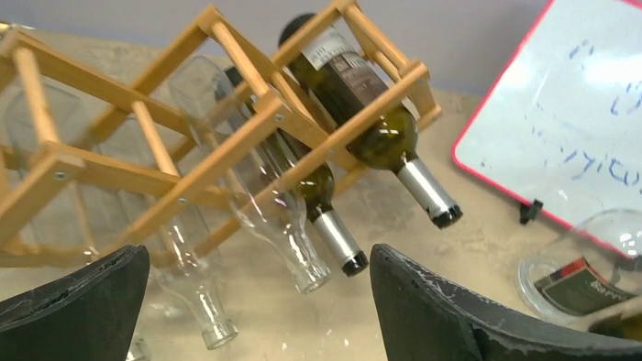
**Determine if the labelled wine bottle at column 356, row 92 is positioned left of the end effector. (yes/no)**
no

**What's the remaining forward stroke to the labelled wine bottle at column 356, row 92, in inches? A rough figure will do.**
10

